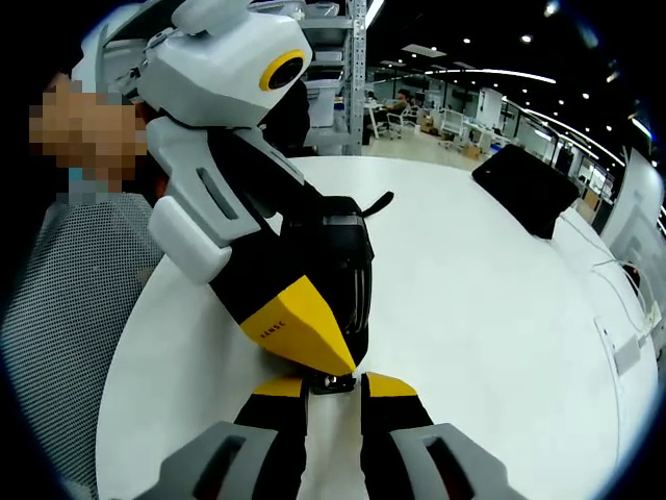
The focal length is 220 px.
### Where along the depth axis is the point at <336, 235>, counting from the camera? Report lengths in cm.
Roughly 9.7 cm from the viewpoint.

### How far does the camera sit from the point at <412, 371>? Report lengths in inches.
About 5.2 in from the camera.

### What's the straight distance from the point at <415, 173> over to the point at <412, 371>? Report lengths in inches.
Close to 14.7 in.

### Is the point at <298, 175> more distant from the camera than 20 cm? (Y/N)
N.

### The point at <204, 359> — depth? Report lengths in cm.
Approximately 13.2 cm.

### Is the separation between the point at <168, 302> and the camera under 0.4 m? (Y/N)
Y.

